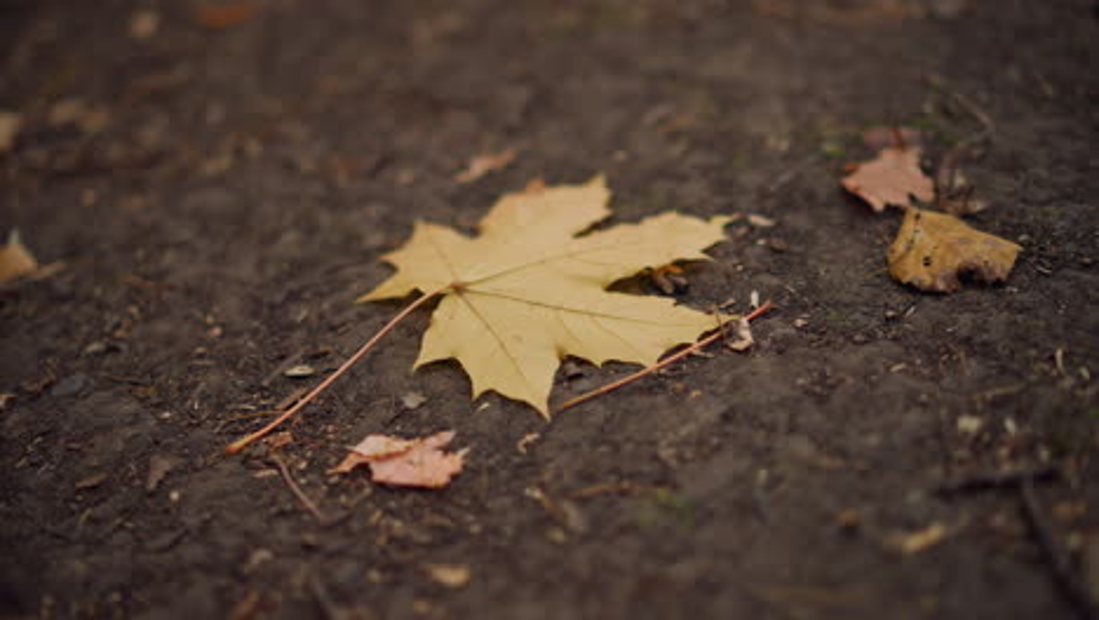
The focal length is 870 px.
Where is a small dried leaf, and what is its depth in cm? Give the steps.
Pixel: (947, 252)
Edges: (891, 247), (1013, 259)
Span in pixels = √((1013 − 891)² + (259 − 247)²) = 123 px
Real span ≈ 4.4 cm
Depth = focal length × real span / span in pixels = 870 × 4.4 / 123 = 31.1 cm
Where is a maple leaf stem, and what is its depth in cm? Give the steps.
Pixel: (332, 376)
Edges: (226, 452), (449, 287)
Span in pixels = √((449 − 226)² + (452 − 287)²) = 277 px
Real span ≈ 9.4 cm
Depth = focal length × real span / span in pixels = 870 × 9.4 / 277 = 29.5 cm
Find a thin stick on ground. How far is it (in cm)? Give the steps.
Pixel: (663, 362)
Edges: (557, 409), (773, 306)
Span in pixels = √((773 − 557)² + (409 − 306)²) = 239 px
Real span ≈ 8.6 cm
Depth = focal length × real span / span in pixels = 870 × 8.6 / 239 = 31.3 cm
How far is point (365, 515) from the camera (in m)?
0.27
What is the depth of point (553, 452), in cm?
27.8
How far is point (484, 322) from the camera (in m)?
0.30
